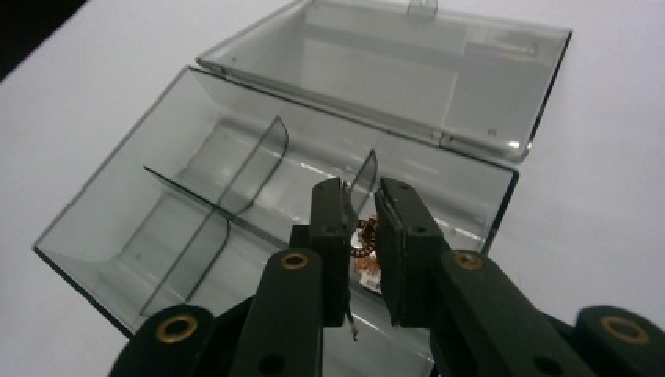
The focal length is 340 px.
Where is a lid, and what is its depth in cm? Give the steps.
Location: (439, 76)
Edge pixels: (241, 34), (547, 97)
Size in the image = √((547 − 241)² + (97 − 34)²) = 312 px
Actual size ≈ 20.4 cm
Depth = focal length × actual size ÷ size in the image = 340 × 20.4 ÷ 312 = 22.2 cm
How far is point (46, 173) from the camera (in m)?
0.255
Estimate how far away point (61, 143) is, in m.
0.267
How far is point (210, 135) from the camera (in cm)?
22.6
